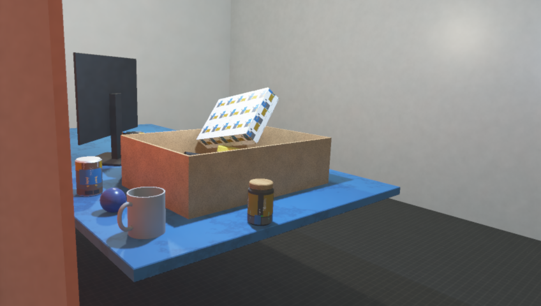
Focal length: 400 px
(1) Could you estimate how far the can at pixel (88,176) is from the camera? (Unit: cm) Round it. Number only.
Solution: 118
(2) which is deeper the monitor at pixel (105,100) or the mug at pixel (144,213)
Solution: monitor
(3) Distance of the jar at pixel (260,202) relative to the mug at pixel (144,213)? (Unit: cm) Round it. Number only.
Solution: 28
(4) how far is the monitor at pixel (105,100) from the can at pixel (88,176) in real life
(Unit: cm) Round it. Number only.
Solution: 50
